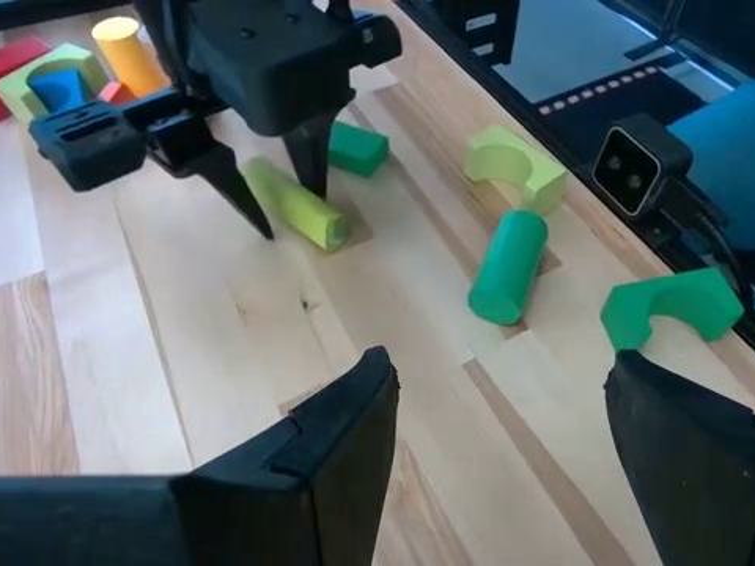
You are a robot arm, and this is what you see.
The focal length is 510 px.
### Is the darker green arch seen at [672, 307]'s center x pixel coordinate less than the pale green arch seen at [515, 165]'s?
no

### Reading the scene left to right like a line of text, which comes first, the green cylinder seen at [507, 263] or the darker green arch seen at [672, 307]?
the green cylinder

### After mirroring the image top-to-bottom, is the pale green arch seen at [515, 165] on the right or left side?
right

